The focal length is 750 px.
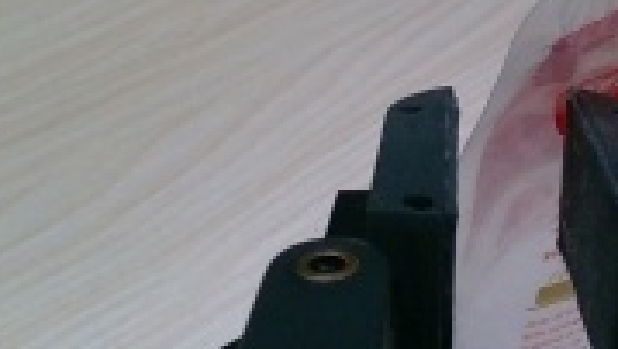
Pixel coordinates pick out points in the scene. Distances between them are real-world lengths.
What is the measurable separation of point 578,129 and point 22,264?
255 mm

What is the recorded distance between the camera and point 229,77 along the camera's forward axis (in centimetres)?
36.0

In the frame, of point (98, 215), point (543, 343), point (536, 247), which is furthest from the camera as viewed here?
point (98, 215)

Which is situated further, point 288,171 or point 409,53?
point 409,53

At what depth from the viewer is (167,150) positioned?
0.34 meters

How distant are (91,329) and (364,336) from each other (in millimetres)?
240

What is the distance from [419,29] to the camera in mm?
374

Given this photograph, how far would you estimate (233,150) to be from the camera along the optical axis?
33.4 cm

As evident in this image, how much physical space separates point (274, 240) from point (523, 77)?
0.20m

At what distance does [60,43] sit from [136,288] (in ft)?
0.47

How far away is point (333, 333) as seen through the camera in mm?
66

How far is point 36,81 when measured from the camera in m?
0.37

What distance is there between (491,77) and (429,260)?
28.5 centimetres

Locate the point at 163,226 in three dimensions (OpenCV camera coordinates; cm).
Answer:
(-5.5, 2.0, 31.3)

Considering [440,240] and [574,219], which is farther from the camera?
[574,219]

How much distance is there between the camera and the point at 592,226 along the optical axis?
8.9 centimetres

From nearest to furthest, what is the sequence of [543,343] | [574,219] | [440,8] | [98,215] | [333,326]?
[333,326]
[574,219]
[543,343]
[98,215]
[440,8]

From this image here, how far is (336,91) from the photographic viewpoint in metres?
0.35

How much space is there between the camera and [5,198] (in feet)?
1.07

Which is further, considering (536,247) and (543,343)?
(543,343)

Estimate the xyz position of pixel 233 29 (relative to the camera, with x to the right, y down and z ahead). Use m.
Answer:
(-0.035, -0.071, 0.380)

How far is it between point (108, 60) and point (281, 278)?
0.32 m

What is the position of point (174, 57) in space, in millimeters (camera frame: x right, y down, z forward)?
(-61, -55, 370)
